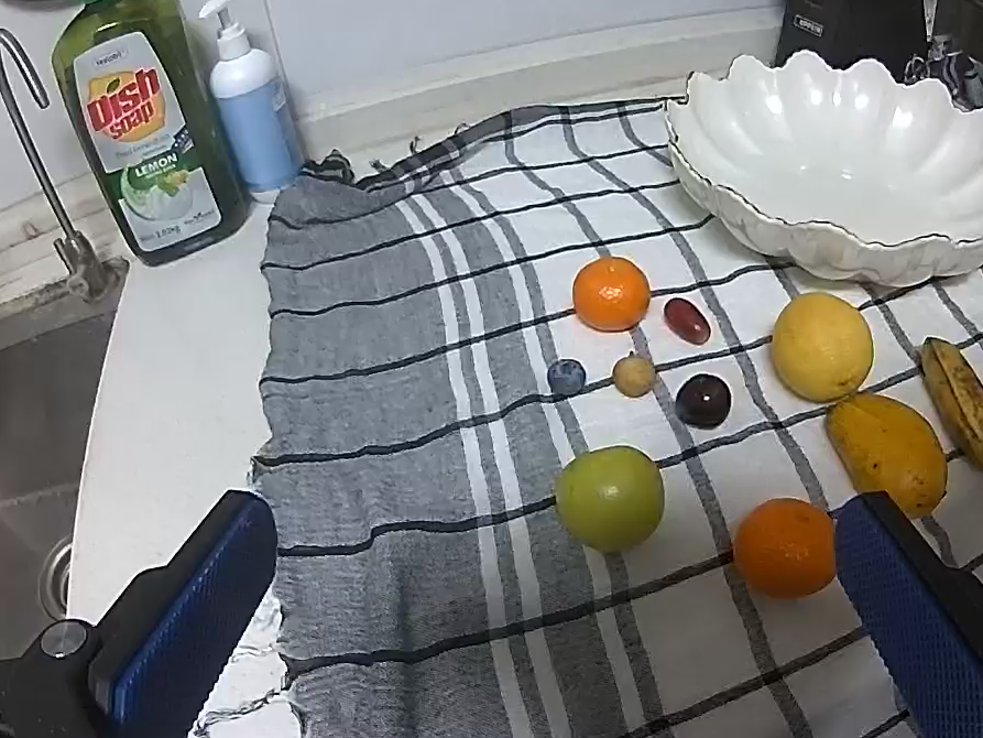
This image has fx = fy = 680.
(1) Which one is less deep in the scene, the lemon at <822, 347> or the green apple? Return JSON.
Solution: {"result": "green apple"}
(2) Quick check: width of the green apple? Give it in centimeters. Return JSON.
Solution: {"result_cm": 4.7}
(3) Who's closer to the camera, the checked cloth or the white scalloped bowl? Return JSON.
Solution: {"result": "checked cloth"}
